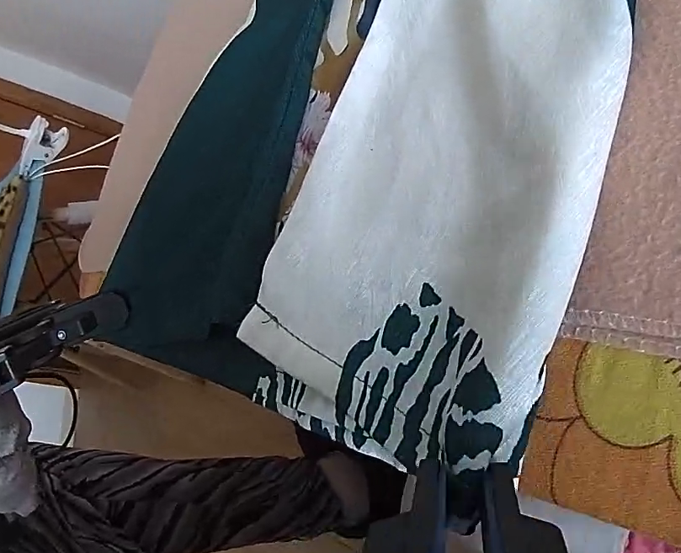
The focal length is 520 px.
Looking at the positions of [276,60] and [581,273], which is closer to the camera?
[581,273]

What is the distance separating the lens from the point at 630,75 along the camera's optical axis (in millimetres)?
120

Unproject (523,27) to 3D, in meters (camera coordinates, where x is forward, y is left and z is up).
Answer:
(0.139, -0.051, 0.078)

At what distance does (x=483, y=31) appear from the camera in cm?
15.2

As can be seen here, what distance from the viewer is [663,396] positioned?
0.313 ft

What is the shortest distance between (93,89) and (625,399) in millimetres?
1902

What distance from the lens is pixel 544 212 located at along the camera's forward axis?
0.395ft

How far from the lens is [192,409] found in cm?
105.3

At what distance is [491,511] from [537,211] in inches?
2.85

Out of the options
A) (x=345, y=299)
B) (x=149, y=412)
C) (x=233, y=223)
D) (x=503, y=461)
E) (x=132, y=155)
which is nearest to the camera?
(x=503, y=461)

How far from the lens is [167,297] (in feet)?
0.850

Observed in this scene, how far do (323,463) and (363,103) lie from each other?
1.322 feet

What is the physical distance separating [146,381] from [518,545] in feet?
4.165

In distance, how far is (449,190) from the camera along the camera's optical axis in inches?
5.96

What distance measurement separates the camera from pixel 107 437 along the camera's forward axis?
1337 millimetres

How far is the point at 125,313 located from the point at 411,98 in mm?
187

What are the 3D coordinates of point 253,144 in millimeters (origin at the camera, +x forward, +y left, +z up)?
(244, 43, 63)

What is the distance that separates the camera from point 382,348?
159mm

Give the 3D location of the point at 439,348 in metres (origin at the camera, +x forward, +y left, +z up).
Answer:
(0.140, -0.027, -0.020)

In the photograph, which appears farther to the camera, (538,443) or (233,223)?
(233,223)

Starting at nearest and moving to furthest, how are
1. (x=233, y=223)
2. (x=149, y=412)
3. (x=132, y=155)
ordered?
1. (x=233, y=223)
2. (x=132, y=155)
3. (x=149, y=412)

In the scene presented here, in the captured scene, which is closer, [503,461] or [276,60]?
[503,461]

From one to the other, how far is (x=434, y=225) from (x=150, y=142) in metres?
0.357
